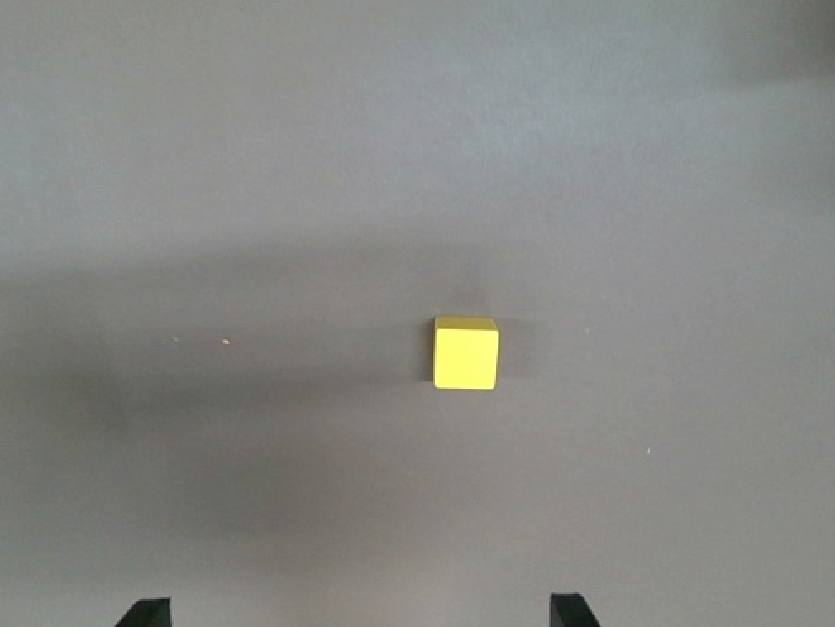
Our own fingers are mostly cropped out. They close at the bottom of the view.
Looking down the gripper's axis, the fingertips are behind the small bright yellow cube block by 34.9 cm.
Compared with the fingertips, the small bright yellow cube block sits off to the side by 6.1 cm right.
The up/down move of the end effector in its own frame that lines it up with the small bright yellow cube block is 4.7 cm up.
